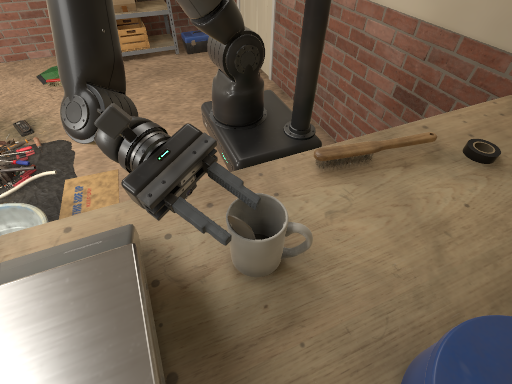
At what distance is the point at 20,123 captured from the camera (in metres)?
2.21

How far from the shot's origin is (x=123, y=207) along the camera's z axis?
0.49m

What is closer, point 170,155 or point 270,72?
point 170,155

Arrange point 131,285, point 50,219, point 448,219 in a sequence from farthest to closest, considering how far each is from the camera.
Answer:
point 50,219 → point 448,219 → point 131,285

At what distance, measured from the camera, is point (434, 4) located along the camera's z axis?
1.21m

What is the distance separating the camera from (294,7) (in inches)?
84.33

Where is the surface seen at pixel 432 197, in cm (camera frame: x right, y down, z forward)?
(32.2, 1.0, 51.7)

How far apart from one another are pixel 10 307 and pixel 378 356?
0.39 metres

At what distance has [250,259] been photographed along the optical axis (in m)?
0.36

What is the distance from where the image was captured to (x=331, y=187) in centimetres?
53.1

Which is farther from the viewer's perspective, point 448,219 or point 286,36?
point 286,36

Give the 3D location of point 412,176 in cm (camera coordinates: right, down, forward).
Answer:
(30.7, -3.0, 55.5)

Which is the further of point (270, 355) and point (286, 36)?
point (286, 36)

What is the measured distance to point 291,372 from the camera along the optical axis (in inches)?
12.77

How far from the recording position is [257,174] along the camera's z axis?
55.4 centimetres

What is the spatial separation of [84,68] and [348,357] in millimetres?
459

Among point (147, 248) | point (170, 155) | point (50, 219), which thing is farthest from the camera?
point (50, 219)

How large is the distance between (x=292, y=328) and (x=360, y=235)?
0.616 feet

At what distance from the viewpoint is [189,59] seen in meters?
3.17

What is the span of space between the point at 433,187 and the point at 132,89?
9.123 ft

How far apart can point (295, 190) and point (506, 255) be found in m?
0.34

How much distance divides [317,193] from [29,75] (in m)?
3.53

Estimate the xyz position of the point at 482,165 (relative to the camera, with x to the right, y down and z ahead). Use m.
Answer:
(0.464, -0.054, 0.581)
